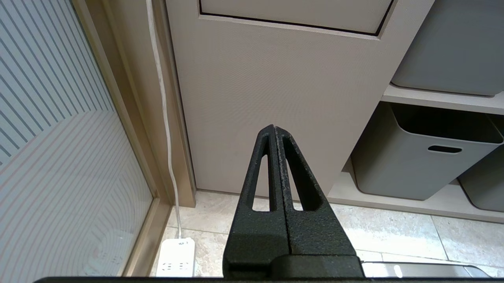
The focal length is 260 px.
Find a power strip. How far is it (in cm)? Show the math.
Location: (175, 263)
Endpoints: (159, 257), (194, 257)
Apparent span = 194 − 159 = 35 px
Physical span ≈ 9.6 cm
Depth = focal length × physical span / apparent span = 260 × 9.6 / 35 = 71.3 cm
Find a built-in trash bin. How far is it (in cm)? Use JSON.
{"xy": [422, 144], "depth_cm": 62.8}
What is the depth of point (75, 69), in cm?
35.7
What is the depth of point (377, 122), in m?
0.74
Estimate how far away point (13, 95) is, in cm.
27.2
